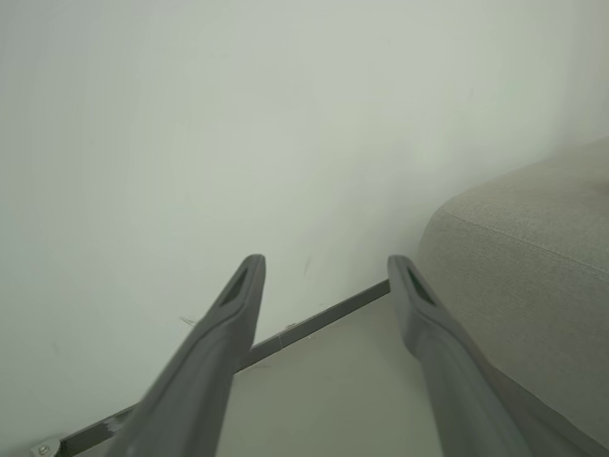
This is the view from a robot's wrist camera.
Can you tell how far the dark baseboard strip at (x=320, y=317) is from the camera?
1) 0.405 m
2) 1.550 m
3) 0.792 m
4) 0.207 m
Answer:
3
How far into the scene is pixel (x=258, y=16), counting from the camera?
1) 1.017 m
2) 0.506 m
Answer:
2
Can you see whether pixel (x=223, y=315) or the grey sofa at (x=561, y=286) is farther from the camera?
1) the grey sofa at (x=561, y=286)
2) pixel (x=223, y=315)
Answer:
1
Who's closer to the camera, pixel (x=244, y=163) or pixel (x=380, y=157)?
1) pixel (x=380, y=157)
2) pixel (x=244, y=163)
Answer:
2
